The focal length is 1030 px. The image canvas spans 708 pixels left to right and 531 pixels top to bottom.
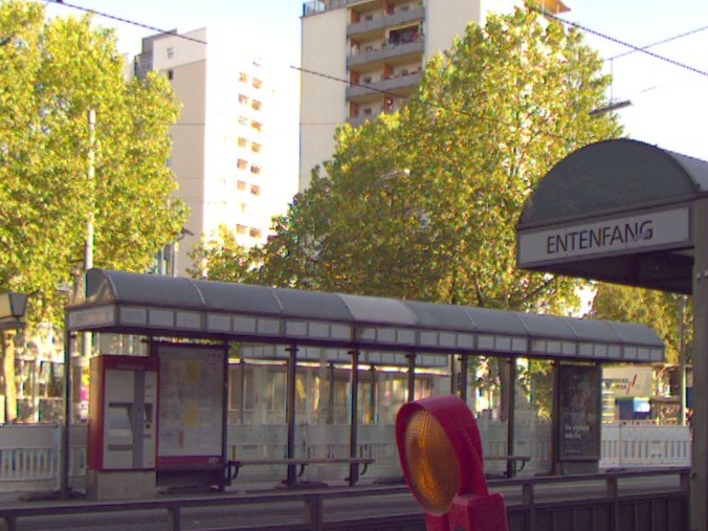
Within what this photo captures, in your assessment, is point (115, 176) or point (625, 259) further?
point (115, 176)

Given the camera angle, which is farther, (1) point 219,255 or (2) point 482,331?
(1) point 219,255

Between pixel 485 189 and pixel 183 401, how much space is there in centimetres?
2910

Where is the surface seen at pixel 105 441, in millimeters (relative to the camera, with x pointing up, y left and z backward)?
(-2352, 3484, -14105)

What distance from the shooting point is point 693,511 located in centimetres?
642

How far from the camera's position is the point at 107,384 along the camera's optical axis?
14.1m

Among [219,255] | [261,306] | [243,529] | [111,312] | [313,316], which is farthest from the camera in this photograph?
[219,255]

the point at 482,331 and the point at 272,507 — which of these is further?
the point at 482,331

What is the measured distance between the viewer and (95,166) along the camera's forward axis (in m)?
41.1

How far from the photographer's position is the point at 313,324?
50.3 ft

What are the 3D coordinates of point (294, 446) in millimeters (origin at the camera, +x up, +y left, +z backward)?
(-2918, 1005, -17112)

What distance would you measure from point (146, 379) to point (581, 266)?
799 cm

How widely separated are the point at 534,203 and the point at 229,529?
416 centimetres

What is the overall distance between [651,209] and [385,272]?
150 feet

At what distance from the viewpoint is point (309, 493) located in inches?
578

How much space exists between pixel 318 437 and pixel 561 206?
1049cm

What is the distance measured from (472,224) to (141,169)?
44.7ft

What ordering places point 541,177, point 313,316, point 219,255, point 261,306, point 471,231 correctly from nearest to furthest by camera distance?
1. point 541,177
2. point 313,316
3. point 261,306
4. point 471,231
5. point 219,255

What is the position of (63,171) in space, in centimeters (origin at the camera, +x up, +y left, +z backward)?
(305, 993, -3539)

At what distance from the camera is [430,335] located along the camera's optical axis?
55.1 feet

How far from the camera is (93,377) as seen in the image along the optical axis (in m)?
14.2

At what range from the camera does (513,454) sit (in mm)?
20600

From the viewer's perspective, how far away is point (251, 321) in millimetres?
14563
